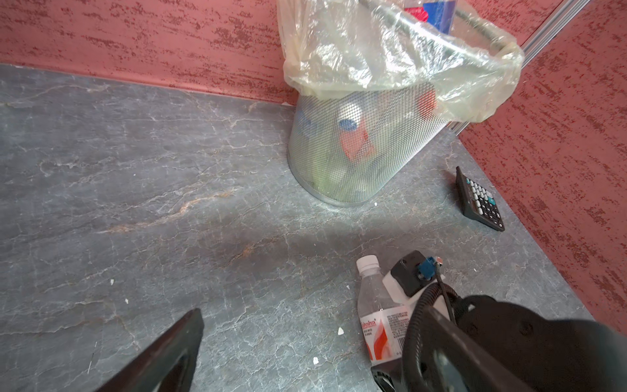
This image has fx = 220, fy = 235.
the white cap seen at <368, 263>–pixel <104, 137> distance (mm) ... 464
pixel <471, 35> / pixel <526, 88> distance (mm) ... 492
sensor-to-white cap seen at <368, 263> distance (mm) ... 355
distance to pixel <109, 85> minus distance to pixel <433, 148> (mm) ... -246
